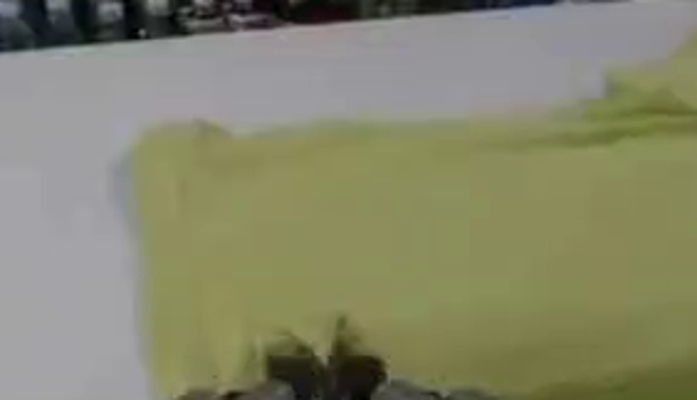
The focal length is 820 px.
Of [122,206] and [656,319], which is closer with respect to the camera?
[656,319]

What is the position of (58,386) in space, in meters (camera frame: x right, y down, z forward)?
(-0.104, 0.066, 0.284)

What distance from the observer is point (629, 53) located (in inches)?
22.60

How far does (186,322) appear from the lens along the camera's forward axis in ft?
1.031

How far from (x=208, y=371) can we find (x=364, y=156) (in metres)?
0.172

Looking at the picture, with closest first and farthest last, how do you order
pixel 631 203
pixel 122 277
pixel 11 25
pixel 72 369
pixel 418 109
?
pixel 72 369
pixel 122 277
pixel 631 203
pixel 418 109
pixel 11 25

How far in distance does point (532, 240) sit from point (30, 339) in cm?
21.8

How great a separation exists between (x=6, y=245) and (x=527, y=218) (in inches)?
9.41

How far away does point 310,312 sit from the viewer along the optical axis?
32.5 cm

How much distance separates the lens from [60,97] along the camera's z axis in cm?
47.8

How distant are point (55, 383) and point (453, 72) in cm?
33.7

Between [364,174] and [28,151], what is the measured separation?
17.9 centimetres

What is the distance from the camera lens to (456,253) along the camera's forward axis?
0.366 metres

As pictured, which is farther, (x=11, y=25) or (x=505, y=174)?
(x=11, y=25)

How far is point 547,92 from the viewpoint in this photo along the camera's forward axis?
20.22 inches

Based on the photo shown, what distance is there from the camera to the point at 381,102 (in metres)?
0.494

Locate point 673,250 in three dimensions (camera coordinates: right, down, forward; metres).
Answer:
(0.140, 0.022, 0.370)

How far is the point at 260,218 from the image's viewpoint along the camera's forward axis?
38.0cm

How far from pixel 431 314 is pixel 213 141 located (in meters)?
0.165

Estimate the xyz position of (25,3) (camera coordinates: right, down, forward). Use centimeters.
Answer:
(-50.6, -30.8, 122.6)

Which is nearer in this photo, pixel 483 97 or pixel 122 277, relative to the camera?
pixel 122 277

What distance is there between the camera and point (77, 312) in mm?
318

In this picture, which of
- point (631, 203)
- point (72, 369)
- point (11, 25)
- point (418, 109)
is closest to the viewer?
point (72, 369)
